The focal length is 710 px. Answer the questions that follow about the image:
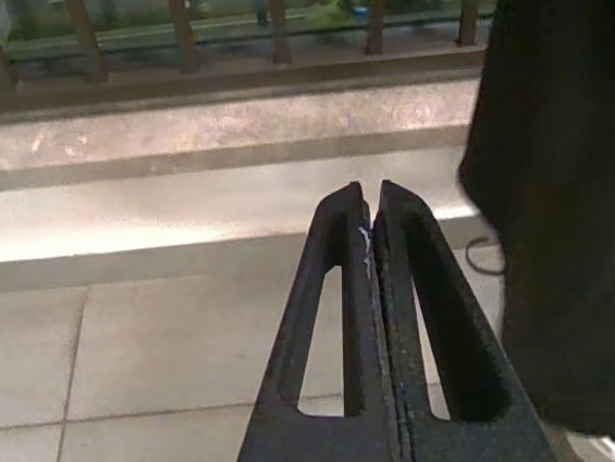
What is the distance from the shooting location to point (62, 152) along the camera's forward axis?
959mm

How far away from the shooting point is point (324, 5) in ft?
3.12

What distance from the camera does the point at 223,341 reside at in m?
1.06

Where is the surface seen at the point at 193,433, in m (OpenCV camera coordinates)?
(-0.152, 0.273, 0.966)

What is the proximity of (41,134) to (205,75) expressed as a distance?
24.1 cm

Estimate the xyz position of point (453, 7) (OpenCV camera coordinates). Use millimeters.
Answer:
(202, -306, 967)

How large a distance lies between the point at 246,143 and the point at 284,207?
15.0cm

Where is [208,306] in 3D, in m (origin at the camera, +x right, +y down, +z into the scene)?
(-0.149, 0.115, 1.104)

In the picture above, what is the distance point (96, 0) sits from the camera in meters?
0.92

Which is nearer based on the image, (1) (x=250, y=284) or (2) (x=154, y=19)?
(2) (x=154, y=19)

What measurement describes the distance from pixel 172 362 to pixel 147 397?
0.06 m

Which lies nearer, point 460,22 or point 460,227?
point 460,22

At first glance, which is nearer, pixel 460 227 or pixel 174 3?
pixel 174 3

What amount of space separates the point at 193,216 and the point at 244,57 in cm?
24.7

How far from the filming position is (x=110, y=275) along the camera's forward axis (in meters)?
1.13

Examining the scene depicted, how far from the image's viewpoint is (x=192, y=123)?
3.211 ft

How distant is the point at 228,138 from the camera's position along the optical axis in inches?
37.65

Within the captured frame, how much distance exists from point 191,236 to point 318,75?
1.044ft

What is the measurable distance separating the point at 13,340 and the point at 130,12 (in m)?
0.52

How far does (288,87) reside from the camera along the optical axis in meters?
0.99

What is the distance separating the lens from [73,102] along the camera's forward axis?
98.1cm
